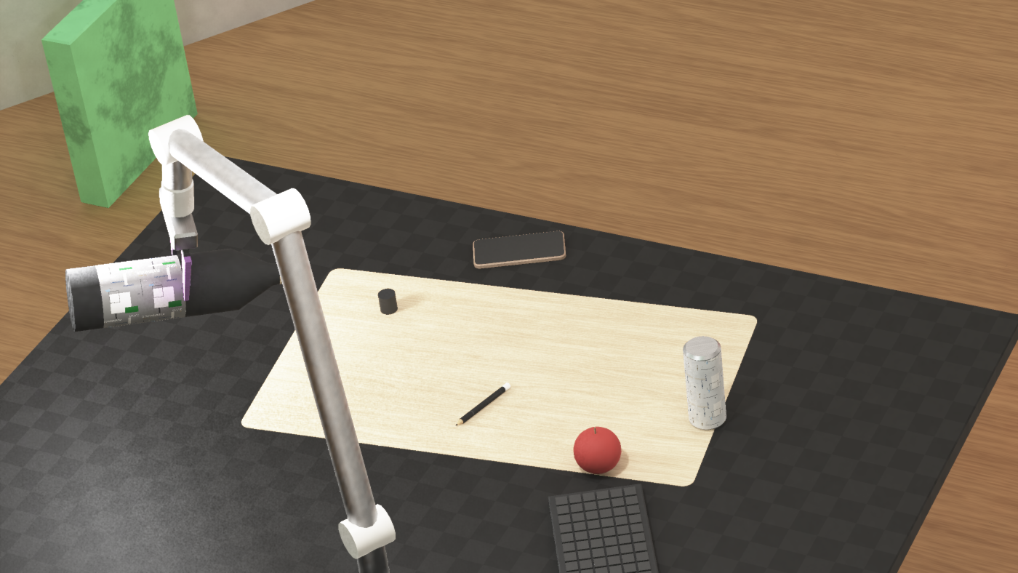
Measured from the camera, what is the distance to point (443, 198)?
5.824 metres

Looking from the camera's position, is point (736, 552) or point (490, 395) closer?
point (736, 552)

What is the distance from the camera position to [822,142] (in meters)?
5.839

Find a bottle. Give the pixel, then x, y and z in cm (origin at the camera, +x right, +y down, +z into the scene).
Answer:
(164, 288), at (-47.9, 0.3, 388.5)

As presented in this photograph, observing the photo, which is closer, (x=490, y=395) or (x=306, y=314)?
(x=306, y=314)

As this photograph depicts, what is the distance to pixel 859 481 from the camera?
3.822m

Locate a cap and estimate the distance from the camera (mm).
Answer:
[387,301], 4216 mm

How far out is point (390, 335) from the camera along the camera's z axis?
4.191 meters

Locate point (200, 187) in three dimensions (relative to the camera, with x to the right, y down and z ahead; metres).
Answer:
(-0.504, -0.162, 4.558)

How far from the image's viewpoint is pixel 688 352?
3870 mm

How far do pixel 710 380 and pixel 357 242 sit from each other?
29.63 inches

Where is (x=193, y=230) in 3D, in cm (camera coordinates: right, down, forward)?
(-43.0, -7.7, 381.2)

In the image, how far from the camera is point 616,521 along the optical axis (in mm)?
3785

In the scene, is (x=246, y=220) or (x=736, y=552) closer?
(x=736, y=552)

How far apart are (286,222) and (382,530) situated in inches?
18.08

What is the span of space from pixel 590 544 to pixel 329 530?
1.215 ft

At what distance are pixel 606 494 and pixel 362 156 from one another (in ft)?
7.429

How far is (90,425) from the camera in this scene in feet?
13.441

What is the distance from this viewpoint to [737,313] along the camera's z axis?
163.18 inches
